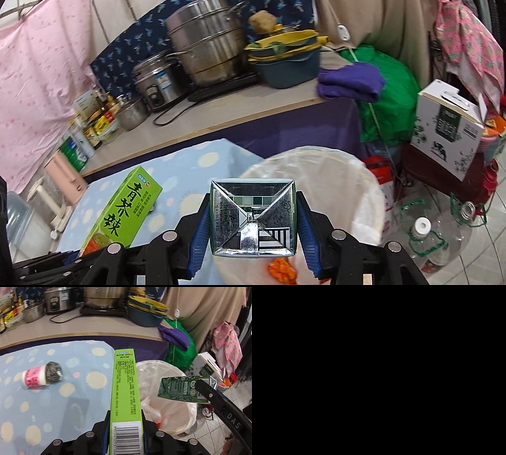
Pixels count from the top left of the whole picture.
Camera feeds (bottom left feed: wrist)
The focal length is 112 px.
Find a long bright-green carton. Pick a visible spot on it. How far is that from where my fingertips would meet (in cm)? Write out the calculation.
Where the fingertips would meet: pixel (124, 413), depth ≈ 13.1 cm
Long bright-green carton: pixel (126, 396), depth ≈ 10.6 cm
Ahead = object depth - fingertip depth = 10.6 - 13.1 = -2.5 cm
Right of the fingertips ≈ 0.2 cm
Down from the fingertips ≈ -2.2 cm
Total distance = sqrt(ahead^2 + right^2 + down^2) = sqrt((-2.5)^2 + 0.2^2 + (-2.2)^2) = 3.3 cm
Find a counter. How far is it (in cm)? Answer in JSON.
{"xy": [91, 327], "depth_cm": 45.9}
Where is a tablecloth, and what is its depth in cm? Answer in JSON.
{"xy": [33, 411], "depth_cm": 21.8}
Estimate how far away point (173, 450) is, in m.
0.06
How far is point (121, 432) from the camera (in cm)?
8.3
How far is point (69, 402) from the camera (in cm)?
26.4
